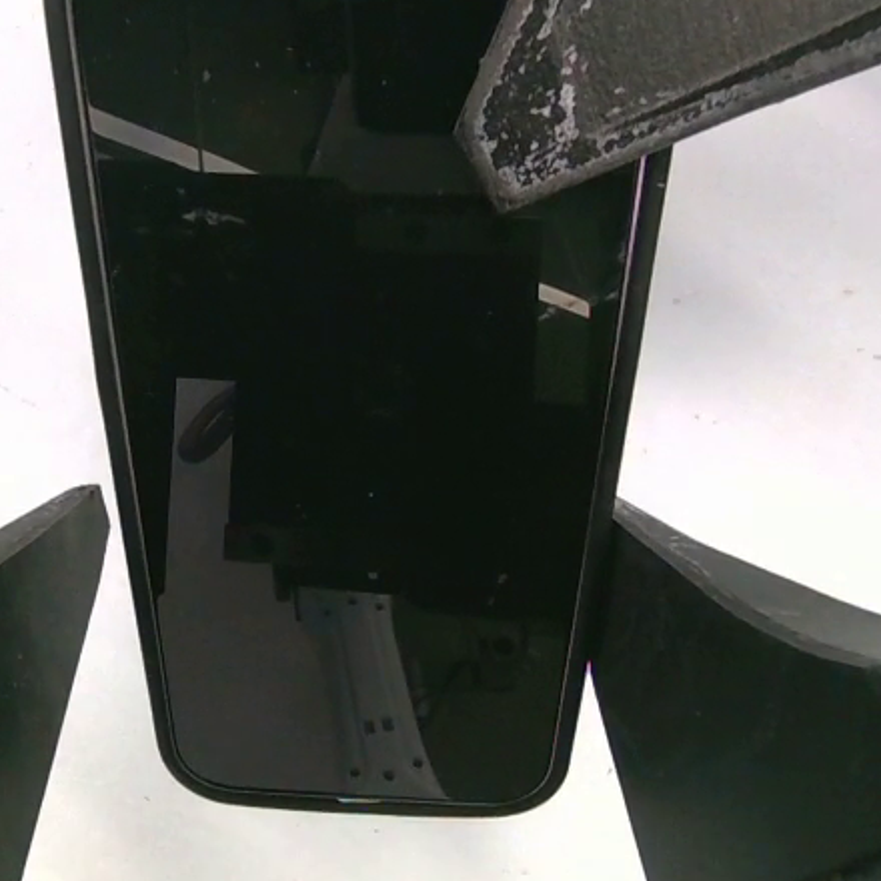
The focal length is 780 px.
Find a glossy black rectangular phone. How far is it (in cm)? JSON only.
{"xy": [365, 371], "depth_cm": 11.2}
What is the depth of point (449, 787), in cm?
14.0
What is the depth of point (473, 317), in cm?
10.8
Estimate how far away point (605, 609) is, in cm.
12.4
